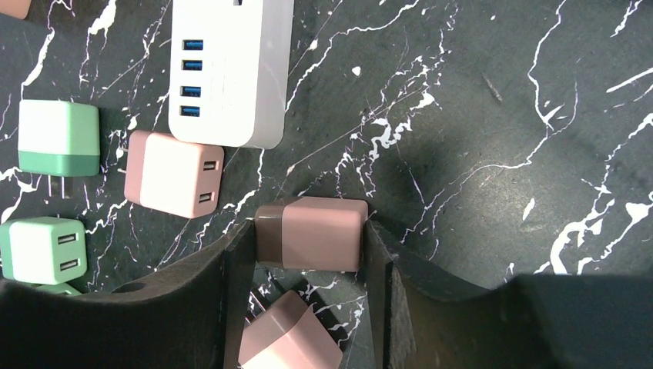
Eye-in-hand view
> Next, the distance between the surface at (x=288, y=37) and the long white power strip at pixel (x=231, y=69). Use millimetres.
38 millimetres
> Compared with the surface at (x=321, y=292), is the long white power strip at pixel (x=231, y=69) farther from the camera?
no
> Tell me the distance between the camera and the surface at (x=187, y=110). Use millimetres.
163 millimetres
